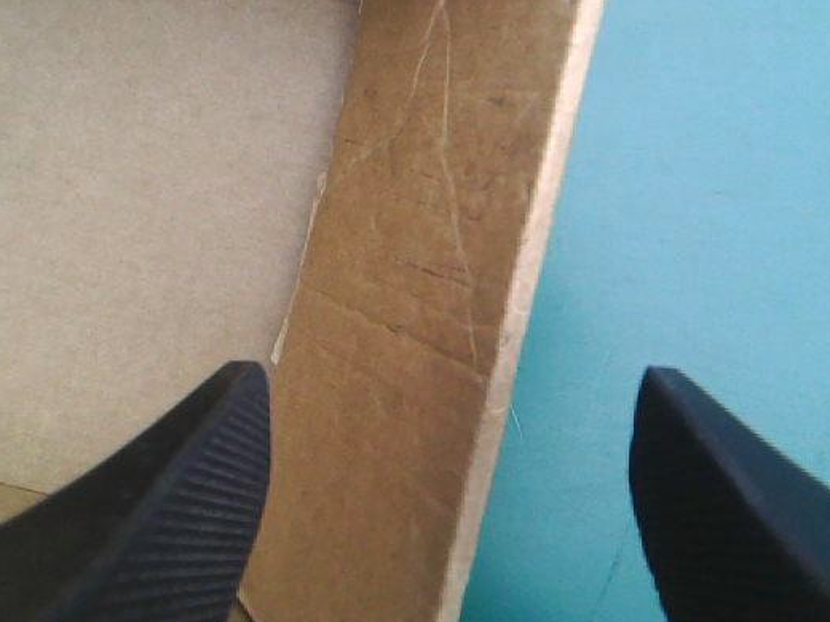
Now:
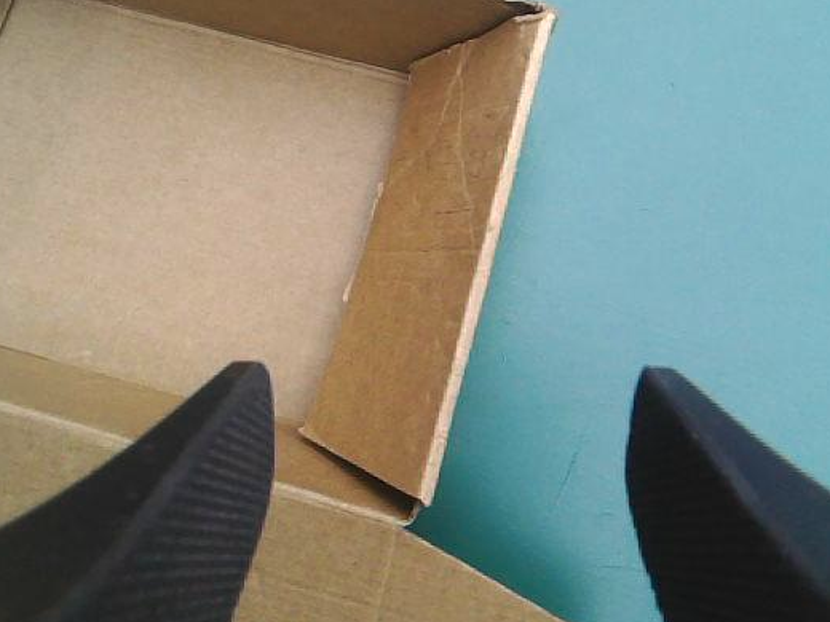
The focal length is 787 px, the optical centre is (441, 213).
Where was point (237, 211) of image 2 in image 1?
[102, 212]
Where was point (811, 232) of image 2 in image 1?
out of view
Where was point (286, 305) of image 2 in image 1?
[189, 355]
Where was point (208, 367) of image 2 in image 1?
[80, 448]
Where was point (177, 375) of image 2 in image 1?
[35, 462]
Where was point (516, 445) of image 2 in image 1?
[537, 544]
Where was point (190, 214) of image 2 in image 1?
[30, 219]
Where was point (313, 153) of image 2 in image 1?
[214, 117]
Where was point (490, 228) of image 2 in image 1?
[510, 336]
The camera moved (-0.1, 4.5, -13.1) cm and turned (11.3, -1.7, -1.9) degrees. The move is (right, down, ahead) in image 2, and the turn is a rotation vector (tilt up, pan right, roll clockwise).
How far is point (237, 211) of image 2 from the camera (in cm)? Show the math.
Match in image 1: (102, 212)
Lens distortion: small
Corrected for the turn = (102, 212) rotated by (-11.3, 1.7, 1.9) degrees = (121, 357)
Parallax in y = 357 - 211 = 146 px
Pixels from centre = 357 - 213 = 144 px
Depth = (focal length * move down - pixels from centre * move ahead) / parallax = (787 * 4.5 - 144 * (-13.1)) / 146 = (3541.5 - (-1886.4)) / 146 = 5427.9 / 146 = 37.2 cm
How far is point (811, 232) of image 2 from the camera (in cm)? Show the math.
Match in image 1: out of view, so can't triangulate
Depth ~ 37.0 cm
